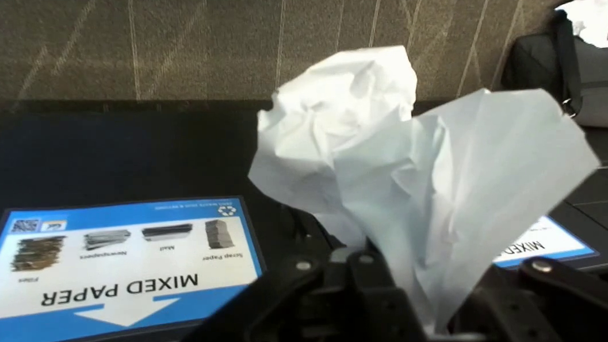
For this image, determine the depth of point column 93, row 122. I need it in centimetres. 78.4
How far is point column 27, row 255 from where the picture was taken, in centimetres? 46.6
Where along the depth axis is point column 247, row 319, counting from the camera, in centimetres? 9.7
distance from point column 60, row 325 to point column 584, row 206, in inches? 29.8
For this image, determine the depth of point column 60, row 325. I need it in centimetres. 39.2
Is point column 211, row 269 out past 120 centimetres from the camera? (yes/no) No
